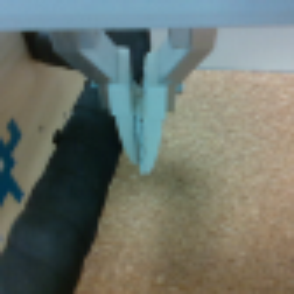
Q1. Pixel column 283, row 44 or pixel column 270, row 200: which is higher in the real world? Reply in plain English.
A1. Of pixel column 283, row 44 and pixel column 270, row 200, pixel column 283, row 44 is higher.

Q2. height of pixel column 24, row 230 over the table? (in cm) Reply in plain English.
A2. Measured up from the table, pixel column 24, row 230 is at 4.2cm.

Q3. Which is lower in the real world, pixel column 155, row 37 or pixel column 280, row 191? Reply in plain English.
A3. The one that's lower is pixel column 280, row 191.

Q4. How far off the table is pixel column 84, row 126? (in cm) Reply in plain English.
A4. Pixel column 84, row 126 is 4.1cm above the table.

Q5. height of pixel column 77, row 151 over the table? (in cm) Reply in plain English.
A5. Measured up from the table, pixel column 77, row 151 is at 3.8cm.

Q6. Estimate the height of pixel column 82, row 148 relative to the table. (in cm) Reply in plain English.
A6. Measured up from the table, pixel column 82, row 148 is at 3.7cm.

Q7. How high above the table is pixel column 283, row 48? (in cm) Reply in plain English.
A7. Pixel column 283, row 48 is 3.2cm above the table.

